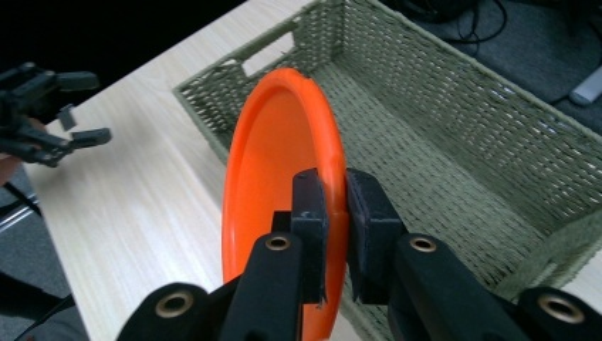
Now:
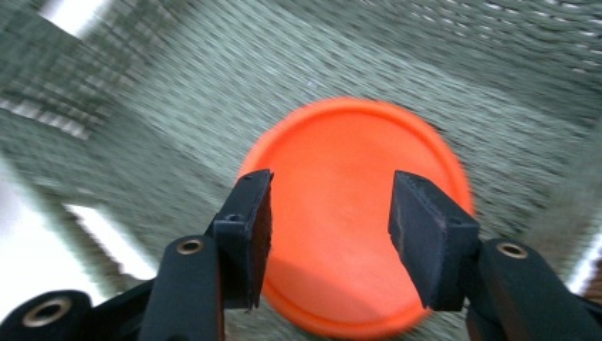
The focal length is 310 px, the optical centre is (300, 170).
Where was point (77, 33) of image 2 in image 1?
[250, 75]
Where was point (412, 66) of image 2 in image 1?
[454, 167]
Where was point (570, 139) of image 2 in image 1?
[534, 239]
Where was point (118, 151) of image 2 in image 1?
hidden
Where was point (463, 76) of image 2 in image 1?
[483, 183]
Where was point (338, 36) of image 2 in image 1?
[411, 132]
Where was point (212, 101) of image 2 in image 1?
hidden
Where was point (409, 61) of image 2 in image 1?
[453, 164]
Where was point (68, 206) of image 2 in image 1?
hidden
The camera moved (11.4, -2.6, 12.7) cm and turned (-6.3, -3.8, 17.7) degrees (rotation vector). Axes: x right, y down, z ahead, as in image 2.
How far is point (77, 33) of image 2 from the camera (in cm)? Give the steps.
Match in image 1: (250, 75)
Lens distortion: small
Corrected for the turn = (250, 75) rotated by (6.3, 3.8, -17.7) degrees = (237, 56)
Parallax in x = 237 - 77 = 160 px
Pixels from centre = 237 - 300 = -63 px
Depth = (focal length · move right - pixels from centre · move ahead) / parallax = (310 · 11.4 - (-63) · 12.7) / 160 = (3534 - (-800.1)) / 160 = 4334.1 / 160 = 27.1 cm
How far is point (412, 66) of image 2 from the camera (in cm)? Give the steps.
Match in image 1: (454, 167)
Lens distortion: small
Corrected for the turn = (454, 167) rotated by (6.3, 3.8, -17.7) degrees = (469, 80)
Parallax in x = 469 - 412 = 57 px
Pixels from centre = 469 - 300 = 169 px
Depth = (focal length · move right - pixels from centre · move ahead) / parallax = (310 · 11.4 - 169 · 12.7) / 57 = (3534 - 2146.3) / 57 = 1387.7 / 57 = 24.3 cm
